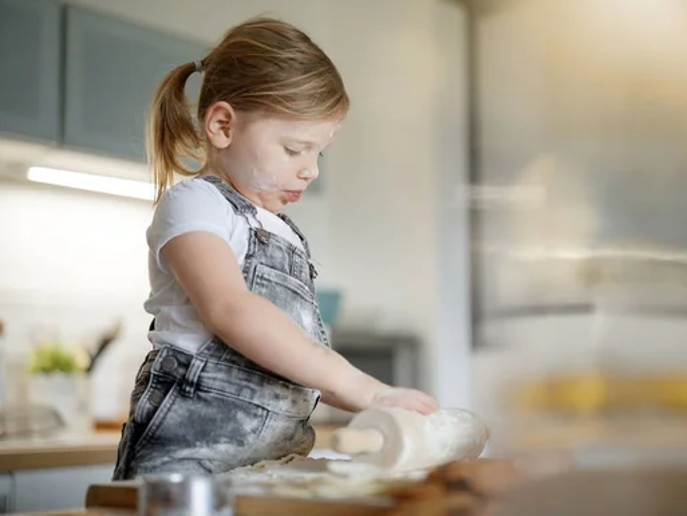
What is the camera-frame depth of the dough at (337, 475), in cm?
71.6
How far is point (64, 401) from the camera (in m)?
2.361
